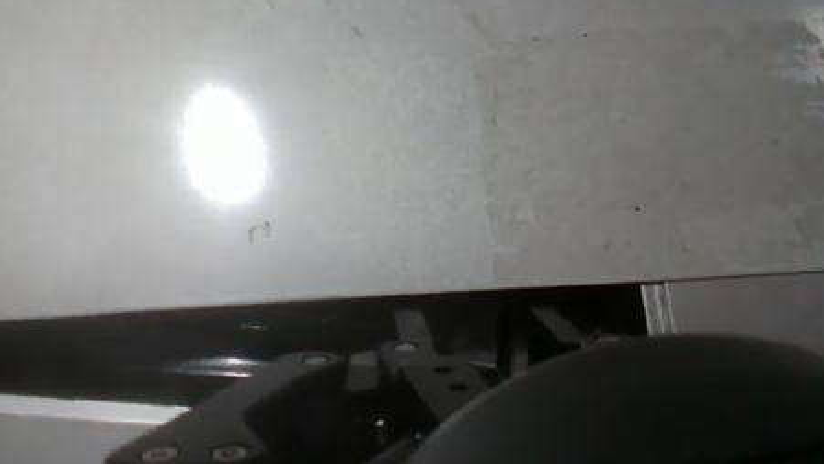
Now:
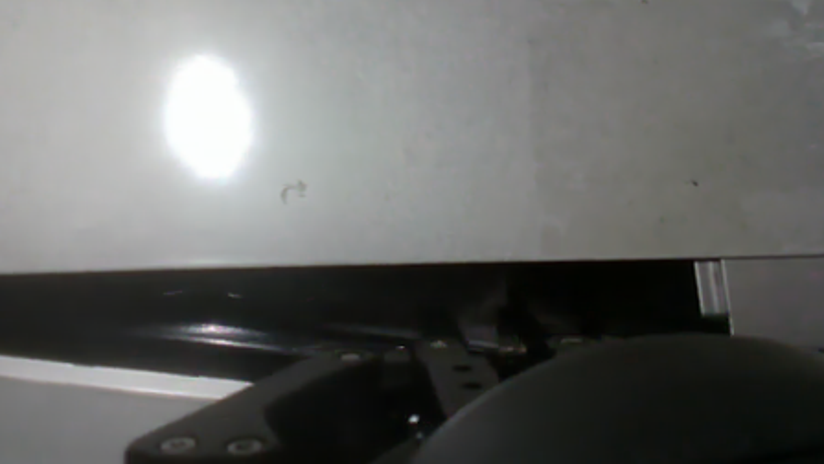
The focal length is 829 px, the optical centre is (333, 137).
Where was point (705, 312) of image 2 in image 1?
[652, 332]
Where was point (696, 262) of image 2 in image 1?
[642, 285]
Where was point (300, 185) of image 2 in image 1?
[265, 224]
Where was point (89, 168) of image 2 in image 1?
[69, 217]
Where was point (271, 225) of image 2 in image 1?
[240, 264]
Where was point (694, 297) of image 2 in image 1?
[643, 318]
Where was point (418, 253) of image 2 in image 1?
[379, 285]
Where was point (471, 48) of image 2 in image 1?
[423, 89]
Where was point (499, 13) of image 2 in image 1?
[448, 55]
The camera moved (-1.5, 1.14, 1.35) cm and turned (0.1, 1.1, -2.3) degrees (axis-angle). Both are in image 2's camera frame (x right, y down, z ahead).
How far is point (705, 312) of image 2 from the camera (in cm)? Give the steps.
Match in image 1: (652, 332)
Lens distortion: small
With the camera's turn undone = (652, 332) rotated by (-0.1, -1.1, 2.3) degrees = (626, 344)
Parallax in x = 626 - 705 = -79 px
Pixels from centre = 626 - 333 = 293 px
Depth = (focal length * move right - pixels from centre * move ahead) / parallax = (829 * (-1.5) - 293 * 1.35) / (-79) = (-1243.5 - 395.55) / (-79) = -1639.05 / (-79) = 20.7 cm
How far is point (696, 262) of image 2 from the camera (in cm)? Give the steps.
Match in image 1: (642, 285)
Lens distortion: small
With the camera's turn undone = (642, 285) rotated by (-0.1, -1.1, 2.3) degrees = (618, 297)
Parallax in x = 618 - 696 = -78 px
Pixels from centre = 618 - 333 = 285 px
Depth = (focal length * move right - pixels from centre * move ahead) / parallax = (829 * (-1.5) - 285 * 1.35) / (-78) = (-1243.5 - 384.75) / (-78) = -1628.25 / (-78) = 20.9 cm
